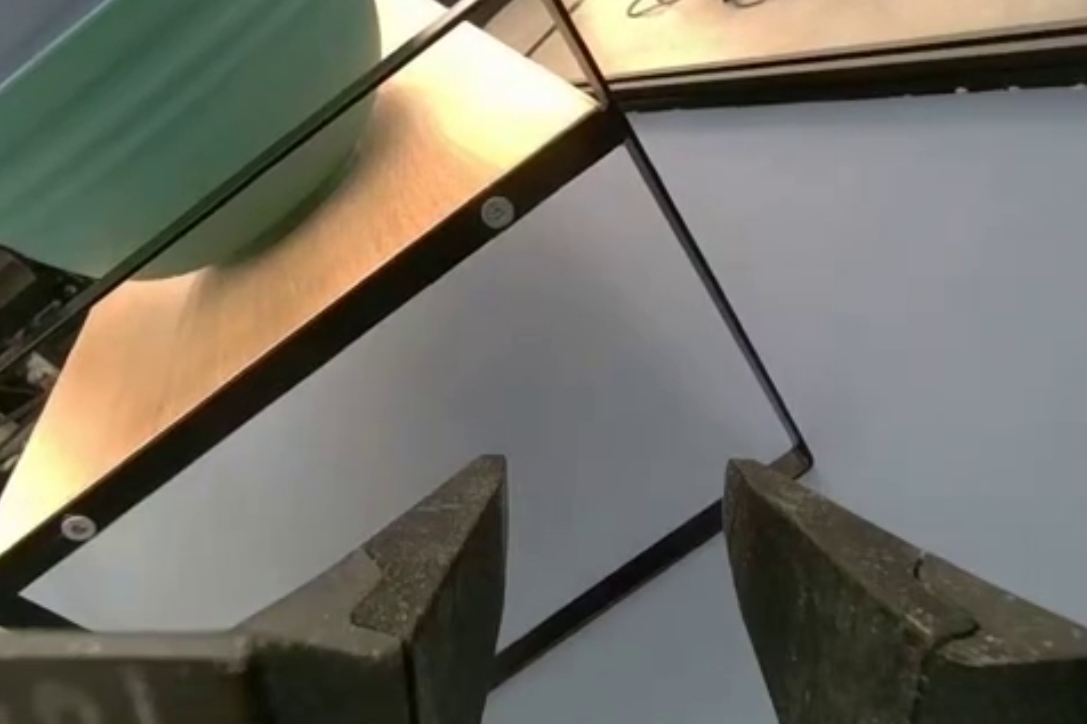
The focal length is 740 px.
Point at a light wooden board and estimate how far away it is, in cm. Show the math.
Position in the image: (473, 108)
Opposite edges: (30, 441), (532, 64)
Span in the image = √((532 − 30)² + (441 − 64)²) = 628 px
Actual span ≈ 20.3 cm
Distance from the camera = focal length × actual span / span in the image = 740 × 20.3 / 628 = 23.9 cm
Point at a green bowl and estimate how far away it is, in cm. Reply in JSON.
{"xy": [234, 35], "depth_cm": 18.3}
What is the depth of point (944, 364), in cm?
26.3
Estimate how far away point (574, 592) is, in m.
0.274
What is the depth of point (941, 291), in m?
0.286
